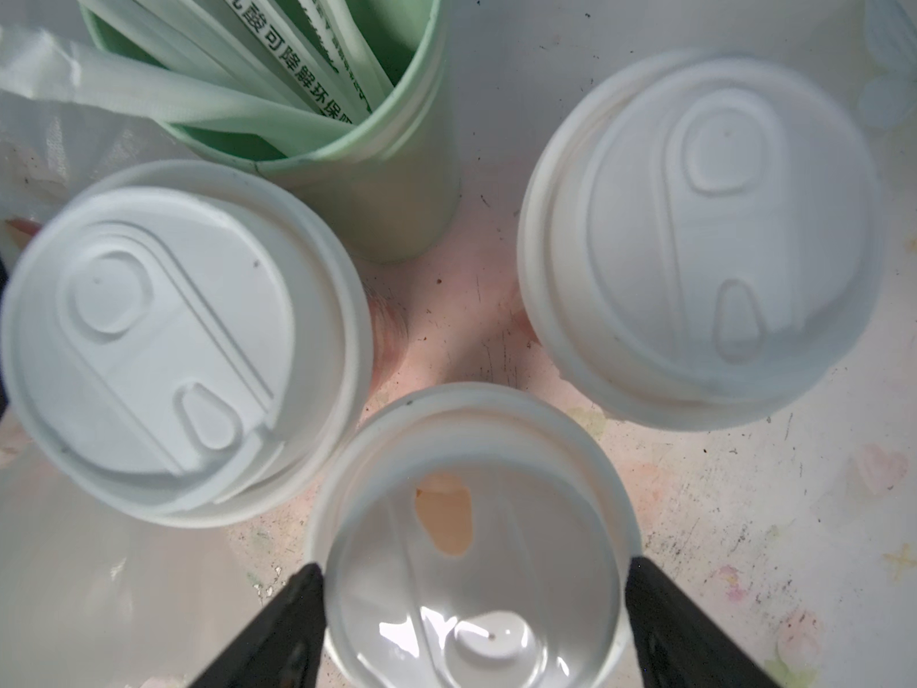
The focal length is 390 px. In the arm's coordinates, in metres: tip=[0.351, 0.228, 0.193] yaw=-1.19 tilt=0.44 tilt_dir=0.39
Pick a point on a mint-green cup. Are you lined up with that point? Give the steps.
Mint-green cup: pixel (379, 182)
Where the gripper would land: (469, 577)
Offset right in the image ~ -0.035 m
Offset up in the image ~ 0.108 m
Image right, in the arm's axes = (cos(yaw), sin(yaw)) = (cos(-1.19), sin(-1.19)) = (0.372, -0.928)
Image up, in the arm's axes = (-sin(yaw), cos(yaw)) = (0.928, 0.372)
Move = offset right * image right + offset up * image up = -0.035 * (0.372, -0.928) + 0.108 * (0.928, 0.372) = (0.087, 0.073) m
New position = tip + move = (0.351, 0.228) + (0.087, 0.073) = (0.438, 0.301) m
Length of the move = sqrt(0.087**2 + 0.073**2) = 0.114 m
Lined up (within 0.02 m)? 0.114 >= 0.02, so no
